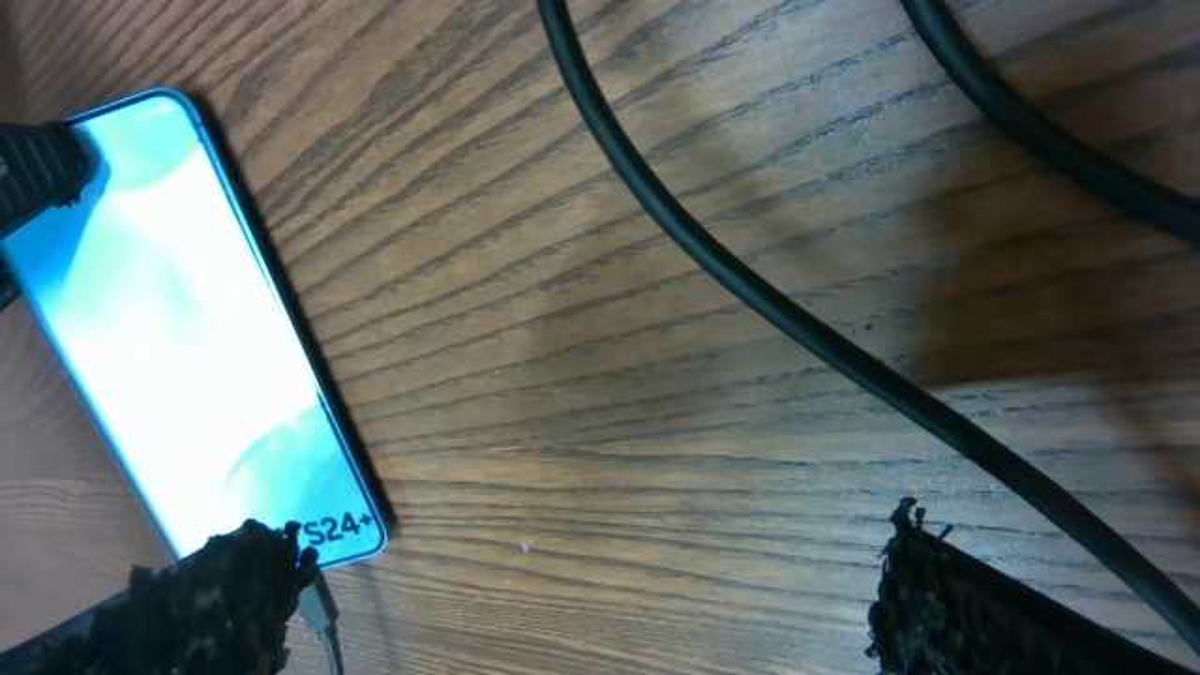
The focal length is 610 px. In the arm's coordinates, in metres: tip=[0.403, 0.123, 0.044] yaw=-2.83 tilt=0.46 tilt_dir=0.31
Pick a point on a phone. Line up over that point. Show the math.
Phone: at (147, 274)
Where the gripper would land: (698, 402)
Error right in the image: about -0.176 m
Error up in the image: about 0.008 m
Image right, in the arm's axes = (cos(yaw), sin(yaw)) = (cos(-2.83), sin(-2.83)) = (-0.952, -0.307)
Image up, in the arm's axes = (-sin(yaw), cos(yaw)) = (0.307, -0.952)
Move = error right * image right + error up * image up = -0.176 * (-0.952, -0.307) + 0.008 * (0.307, -0.952) = (0.170, 0.046) m
New position = tip + move = (0.403, 0.123) + (0.170, 0.046) = (0.573, 0.169) m
Length of the move = sqrt(0.170^2 + 0.046^2) = 0.176 m
Lined up already (within 0.02 m)? 0.176 >= 0.02, so no
